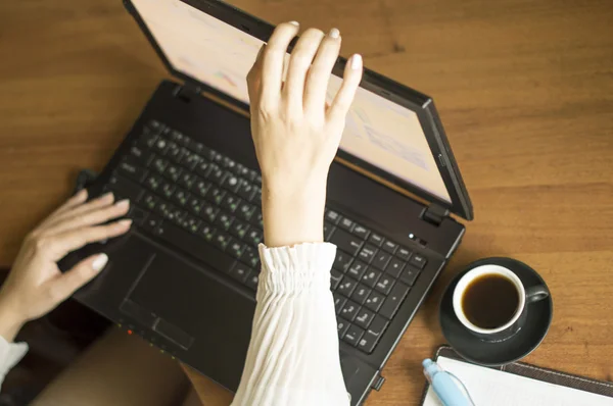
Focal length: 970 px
Query: Pick the farther one: the laptop keyboard or the ruffled cuff at pixel (296, 266). Reply in plain English.
Result: The laptop keyboard is more distant.
Query: What is the longest measurement of the ruffled cuff at pixel (296, 266)? Reply in plain English.
Result: Approximately 7.1 cm.
Query: Grasp planning: width of the black saucer? Reply in plain English.
Result: Just about 11.4 cm.
Query: How wide is the coffee cup, so I know how far to open the claw? Reply in plain English.
Result: Roughly 7.8 cm.
Query: Measure longest side of the keyboard key at pixel (195, 247). Reply in plain English.
Result: Looks like 9.6 cm.
